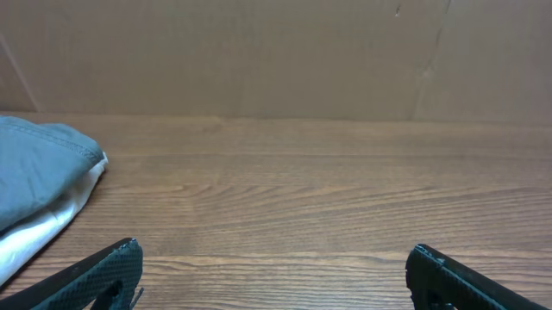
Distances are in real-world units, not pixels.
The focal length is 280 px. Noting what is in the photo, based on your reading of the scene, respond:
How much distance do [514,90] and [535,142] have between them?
12.7 centimetres

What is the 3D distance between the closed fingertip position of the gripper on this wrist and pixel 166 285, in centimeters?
21.3

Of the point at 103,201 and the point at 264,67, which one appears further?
the point at 264,67

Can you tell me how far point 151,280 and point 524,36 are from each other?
30.49 inches

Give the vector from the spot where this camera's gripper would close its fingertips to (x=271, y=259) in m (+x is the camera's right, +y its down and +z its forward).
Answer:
(-0.005, 0.075, 0.197)

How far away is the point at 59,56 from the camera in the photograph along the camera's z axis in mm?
519

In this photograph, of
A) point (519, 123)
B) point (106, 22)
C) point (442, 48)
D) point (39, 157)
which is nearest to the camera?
point (39, 157)

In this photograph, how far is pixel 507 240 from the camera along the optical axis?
0.334 meters

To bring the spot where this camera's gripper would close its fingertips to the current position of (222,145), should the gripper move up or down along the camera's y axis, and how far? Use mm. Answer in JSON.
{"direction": "up", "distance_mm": 51}

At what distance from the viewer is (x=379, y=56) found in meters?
0.558

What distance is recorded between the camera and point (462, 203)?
390 millimetres

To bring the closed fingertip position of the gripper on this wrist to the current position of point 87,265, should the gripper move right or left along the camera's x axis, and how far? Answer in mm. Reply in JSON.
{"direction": "left", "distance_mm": 48}

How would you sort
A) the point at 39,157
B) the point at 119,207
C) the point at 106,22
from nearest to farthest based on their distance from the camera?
1. the point at 39,157
2. the point at 119,207
3. the point at 106,22

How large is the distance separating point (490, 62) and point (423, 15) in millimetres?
194

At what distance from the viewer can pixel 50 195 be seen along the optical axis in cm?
28.1

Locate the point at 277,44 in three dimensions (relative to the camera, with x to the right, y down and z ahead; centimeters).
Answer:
(0.0, -21.3, 53.2)

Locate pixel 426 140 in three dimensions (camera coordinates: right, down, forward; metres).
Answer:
(0.298, -0.030, 0.557)

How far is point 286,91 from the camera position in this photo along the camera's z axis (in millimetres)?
585

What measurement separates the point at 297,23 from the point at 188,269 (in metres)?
0.448

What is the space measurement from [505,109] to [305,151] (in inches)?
20.25

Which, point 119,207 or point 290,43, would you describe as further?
point 290,43

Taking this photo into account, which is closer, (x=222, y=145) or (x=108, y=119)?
(x=222, y=145)

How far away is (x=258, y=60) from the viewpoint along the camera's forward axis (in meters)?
0.547

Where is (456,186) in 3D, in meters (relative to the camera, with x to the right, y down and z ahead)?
(0.275, 0.047, 0.427)

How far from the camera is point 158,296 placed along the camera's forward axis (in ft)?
0.821

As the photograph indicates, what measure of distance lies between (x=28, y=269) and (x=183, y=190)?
17.2cm

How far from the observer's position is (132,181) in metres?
0.395
